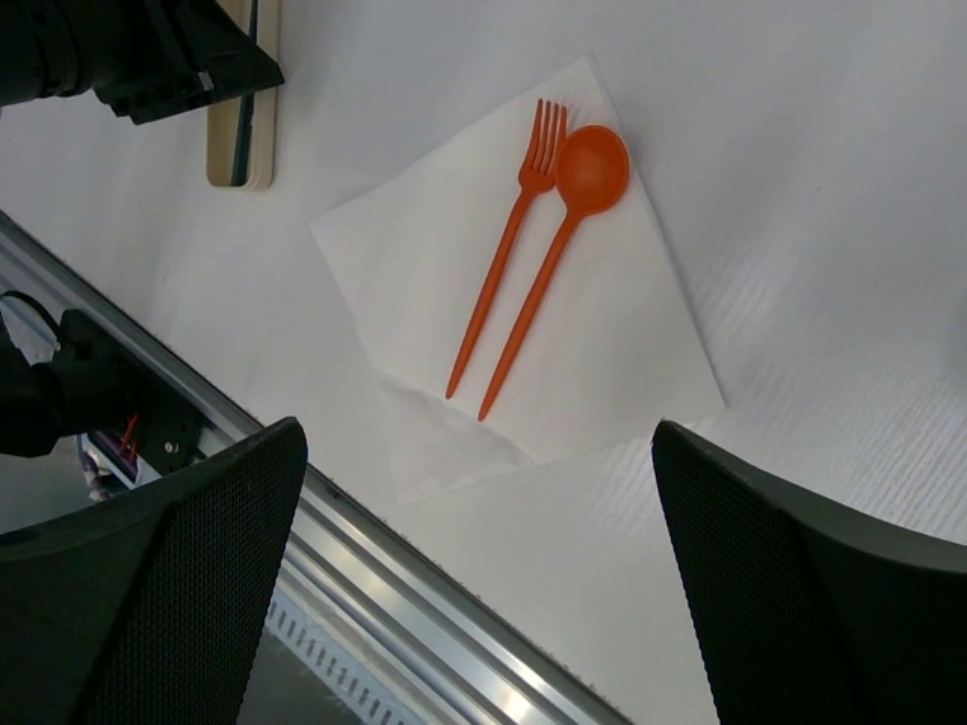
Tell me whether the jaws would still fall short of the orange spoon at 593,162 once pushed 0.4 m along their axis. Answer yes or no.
No.
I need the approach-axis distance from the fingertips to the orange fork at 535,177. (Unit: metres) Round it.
0.21 m or so.
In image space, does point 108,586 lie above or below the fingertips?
Point 108,586 appears below the fingertips in the frame.
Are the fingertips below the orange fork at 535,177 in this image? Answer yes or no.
Yes.
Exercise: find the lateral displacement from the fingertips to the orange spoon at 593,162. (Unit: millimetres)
It comes to 56 mm right.
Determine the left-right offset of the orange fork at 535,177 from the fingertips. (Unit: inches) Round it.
Should be 1 in right.
